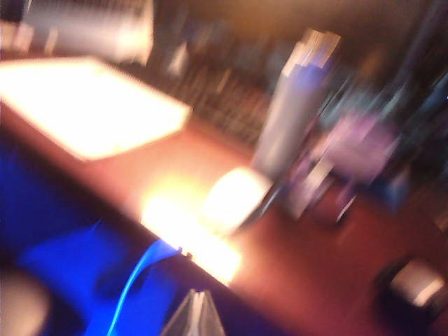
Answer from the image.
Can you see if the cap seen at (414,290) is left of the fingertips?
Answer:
no
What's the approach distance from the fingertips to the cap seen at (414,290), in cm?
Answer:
16.3
